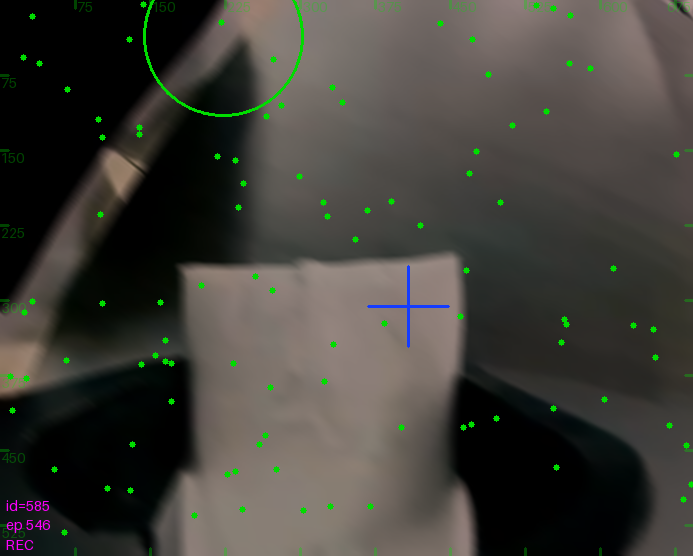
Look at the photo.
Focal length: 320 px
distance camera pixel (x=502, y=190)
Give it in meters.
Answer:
0.187 meters.
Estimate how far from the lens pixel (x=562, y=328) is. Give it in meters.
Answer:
0.170 meters.
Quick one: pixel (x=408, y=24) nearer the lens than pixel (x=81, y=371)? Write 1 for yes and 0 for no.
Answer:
0
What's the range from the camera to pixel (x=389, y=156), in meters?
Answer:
0.188 meters.
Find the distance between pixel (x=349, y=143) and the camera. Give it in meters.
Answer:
0.188 meters.
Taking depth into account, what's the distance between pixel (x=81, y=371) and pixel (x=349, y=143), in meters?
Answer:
0.212 meters.
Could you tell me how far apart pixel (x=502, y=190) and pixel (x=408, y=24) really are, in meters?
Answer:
0.171 meters.
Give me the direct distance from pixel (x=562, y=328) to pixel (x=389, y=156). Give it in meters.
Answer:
0.143 meters.
